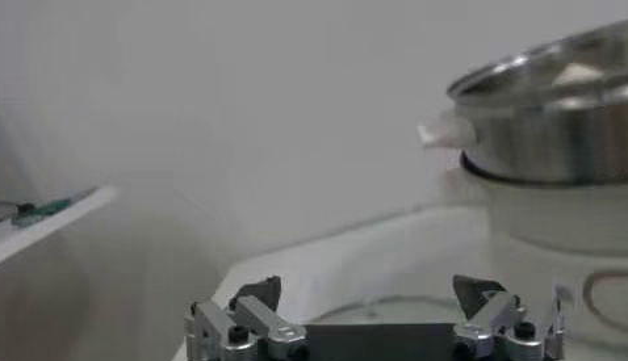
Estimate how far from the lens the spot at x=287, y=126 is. 28.7 inches
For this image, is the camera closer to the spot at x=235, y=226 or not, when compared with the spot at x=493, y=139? no
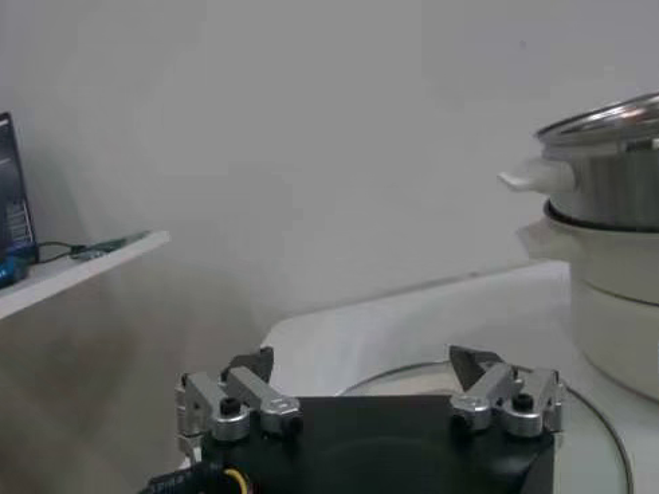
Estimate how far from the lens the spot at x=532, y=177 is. 13.9 inches
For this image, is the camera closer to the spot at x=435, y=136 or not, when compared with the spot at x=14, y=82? yes
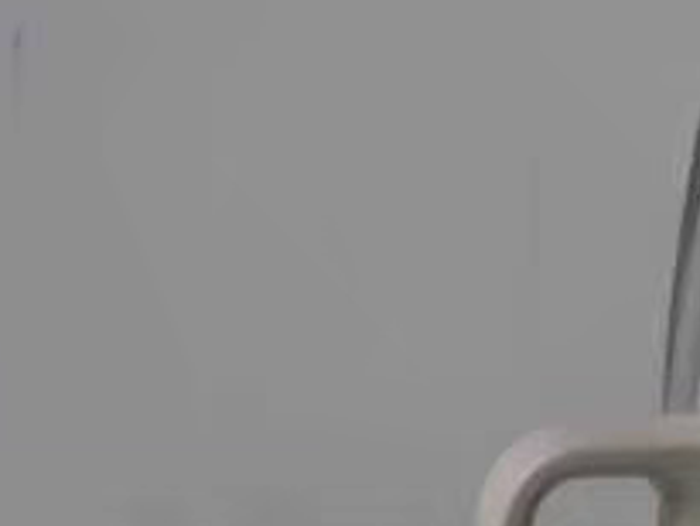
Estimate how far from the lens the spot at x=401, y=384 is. 19.1 inches
